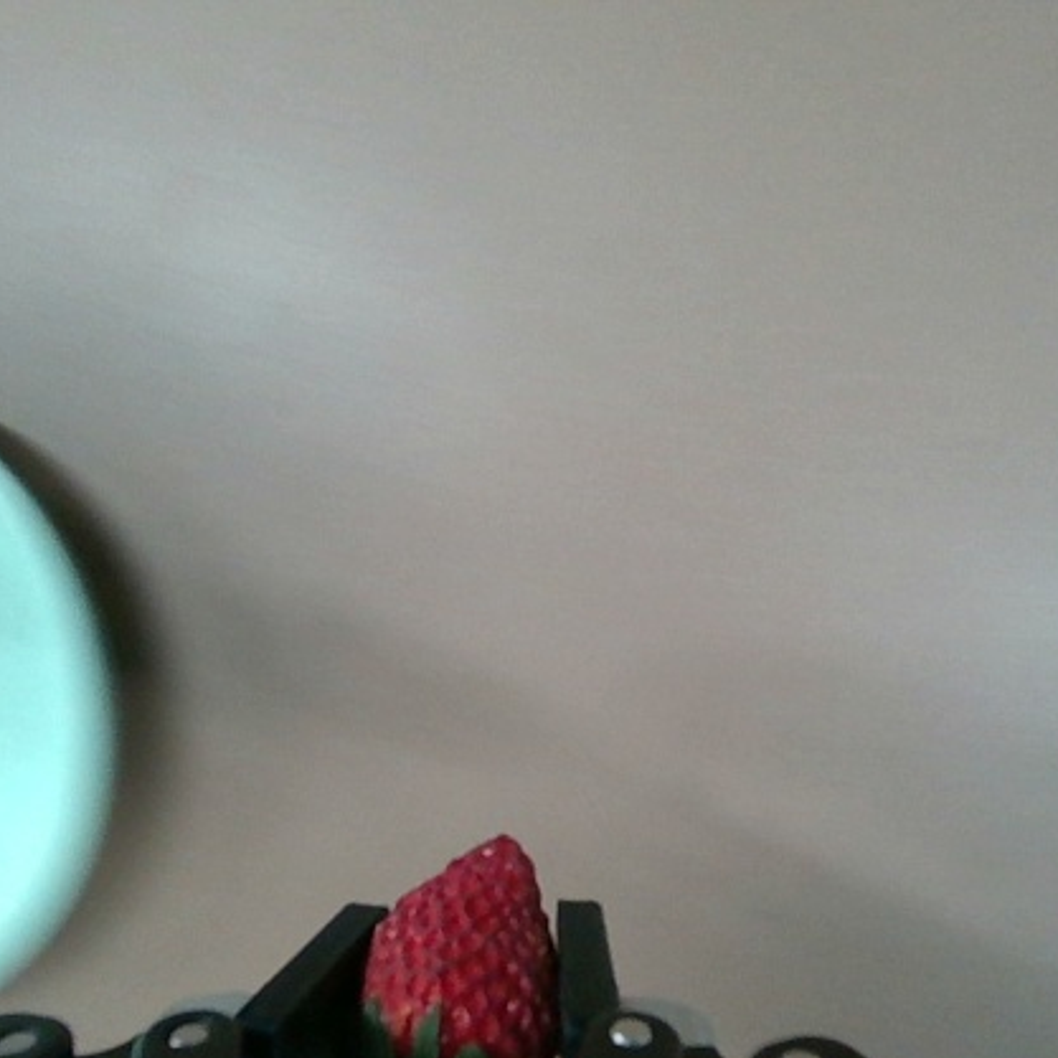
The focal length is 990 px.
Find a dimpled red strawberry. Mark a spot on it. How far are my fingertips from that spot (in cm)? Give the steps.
Where the fingertips would meet: pixel (463, 991), depth ≈ 16.4 cm
Dimpled red strawberry: pixel (463, 957), depth ≈ 13.2 cm
Ahead = object depth - fingertip depth = 13.2 - 16.4 = -3.2 cm
Right of the fingertips ≈ 0.2 cm
Down from the fingertips ≈ -1.7 cm
Total distance = √(ahead² + right² + down²) = √((-3.2)² + 0.2² + (-1.7)²) = 3.6 cm
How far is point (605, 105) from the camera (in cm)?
25.4
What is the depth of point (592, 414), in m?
0.263
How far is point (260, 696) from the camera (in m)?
0.284
